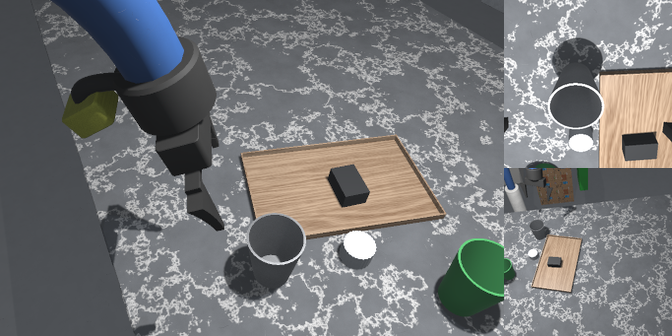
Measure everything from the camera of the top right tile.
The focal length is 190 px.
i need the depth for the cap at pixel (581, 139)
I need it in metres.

Roughly 0.391 metres from the viewpoint.

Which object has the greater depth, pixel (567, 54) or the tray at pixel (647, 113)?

Farther: the tray at pixel (647, 113)

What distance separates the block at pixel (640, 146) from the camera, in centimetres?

Roughly 40.5 centimetres.

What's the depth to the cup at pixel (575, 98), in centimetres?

34.3 centimetres or so.

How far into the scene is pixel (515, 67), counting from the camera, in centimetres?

Close to 34.0 centimetres.

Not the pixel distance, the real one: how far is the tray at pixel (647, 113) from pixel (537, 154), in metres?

0.264 metres or so.

